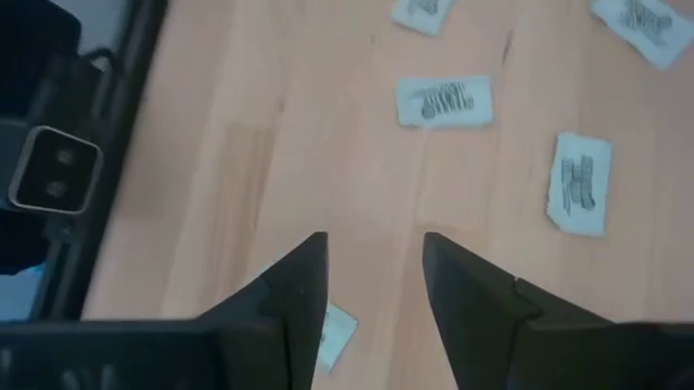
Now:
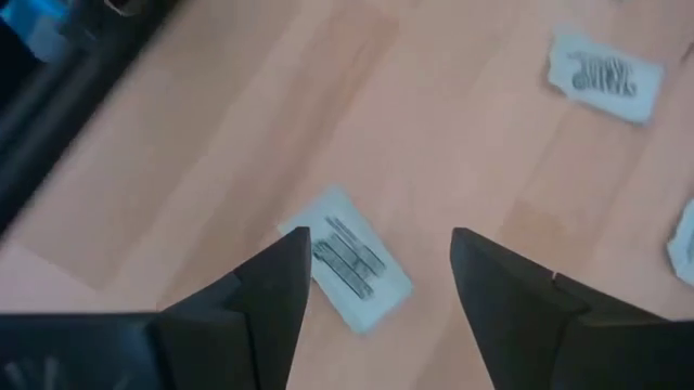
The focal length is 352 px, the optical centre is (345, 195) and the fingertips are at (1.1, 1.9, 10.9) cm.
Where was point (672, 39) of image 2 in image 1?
[490, 49]
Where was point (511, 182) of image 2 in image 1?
[402, 209]
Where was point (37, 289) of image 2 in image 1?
out of view
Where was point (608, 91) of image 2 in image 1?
[452, 110]
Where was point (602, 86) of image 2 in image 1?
[446, 109]
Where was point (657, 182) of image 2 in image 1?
[519, 164]
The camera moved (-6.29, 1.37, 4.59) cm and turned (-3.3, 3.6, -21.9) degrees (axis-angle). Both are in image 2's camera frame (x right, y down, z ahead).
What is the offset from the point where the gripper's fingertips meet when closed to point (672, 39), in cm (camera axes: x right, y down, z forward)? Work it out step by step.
Match in image 1: (490, 49)
Lens distortion: small
Without the rotation = (490, 49) rotated by (3.3, -3.6, 21.9) degrees = (515, 90)
Disparity in x = 515 − 672 = -157 px
Pixels from centre = 515 − 345 = 170 px
Depth = (focal length × move right − pixels from centre × move ahead) / disparity = (352 × (-6.29) − 170 × 4.59) / (-157) = (-2214.08 − 780.3) / (-157) = -2994.38 / (-157) = 19.1 cm
Right of the camera ≈ 18.0 cm
Down from the camera ≈ -8.5 cm
From the fingertips = (right, down, depth) − fingertips = (18.0, -8.5, 19.1) − (1.1, 1.9, 10.9) = (16.9, -10.4, 8.2) cm
If I closed now, would that point be between the fingertips? no
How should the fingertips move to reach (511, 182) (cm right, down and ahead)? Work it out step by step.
Match in image 1: (402, 209)
Lens distortion: small
Without the rotation = (402, 209) rotated by (3.3, -3.6, 21.9) degrees = (375, 205)
Disparity in x = 375 − 511 = -136 px
Pixels from centre = 375 − 345 = 30 px
Depth = (focal length × move right − pixels from centre × move ahead) / disparity = (352 × (-6.29) − 30 × 4.59) / (-136) = (-2214.08 − 137.7) / (-136) = -2351.78 / (-136) = 17.3 cm
Right of the camera = (x − centre x) × depth / focal length = (511 − 345) × 17.3 / 352 = 8.2 cm
Down from the camera = (y − centre y) × depth / focal length = (182 − 195) × 17.3 / 352 = -0.6 cm
From the fingertips = (right, down, depth) − fingertips = (8.2, -0.6, 17.3) − (1.1, 1.9, 10.9) = (7.1, -2.5, 6.4) cm
If I closed now, would that point be between the fingertips? no
